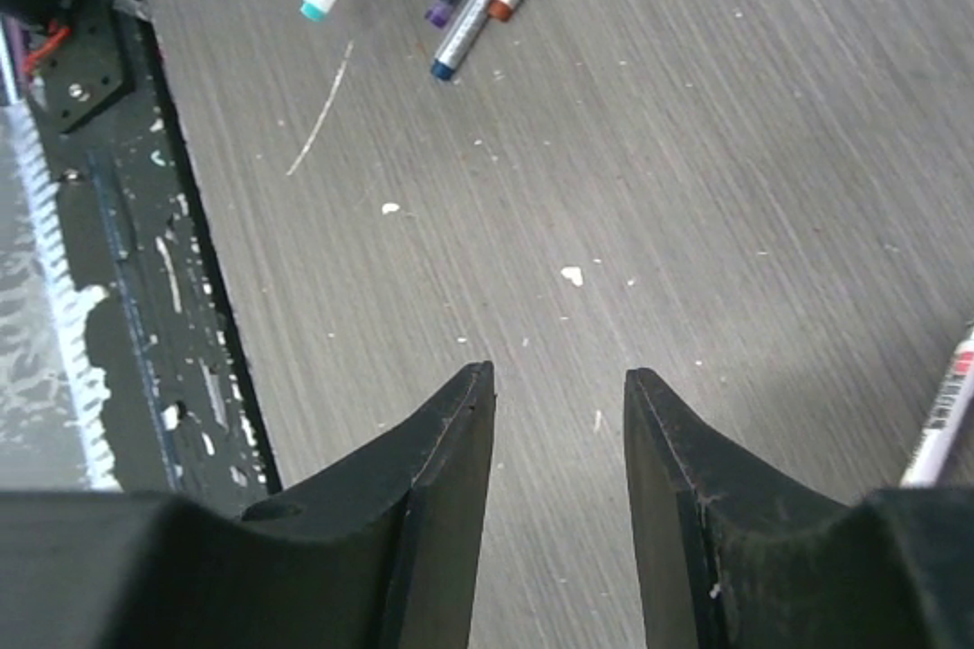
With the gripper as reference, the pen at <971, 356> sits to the right.
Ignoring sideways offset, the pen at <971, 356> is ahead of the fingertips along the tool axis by 60mm.
